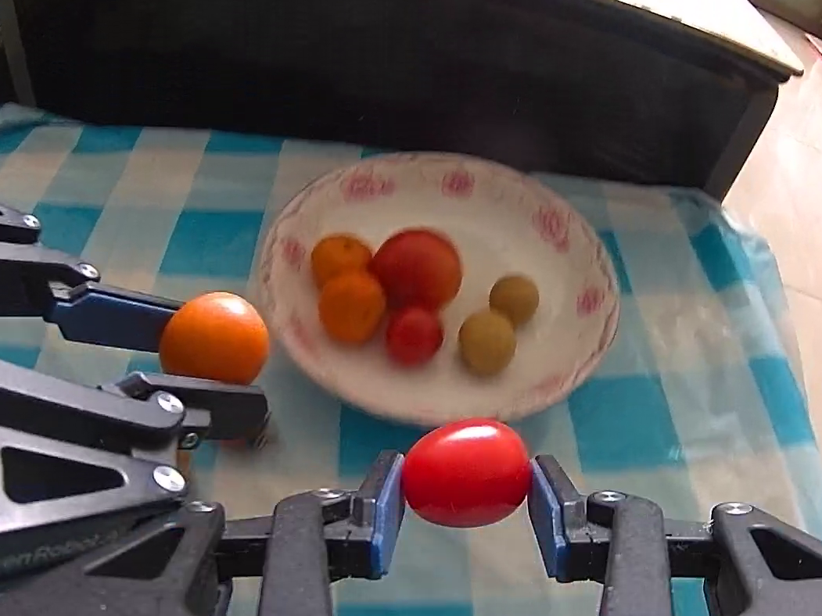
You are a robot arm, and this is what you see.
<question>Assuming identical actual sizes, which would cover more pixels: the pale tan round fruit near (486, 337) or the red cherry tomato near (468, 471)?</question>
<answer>The red cherry tomato</answer>
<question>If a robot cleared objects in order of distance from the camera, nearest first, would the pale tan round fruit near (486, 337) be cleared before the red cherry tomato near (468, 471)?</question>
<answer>No</answer>
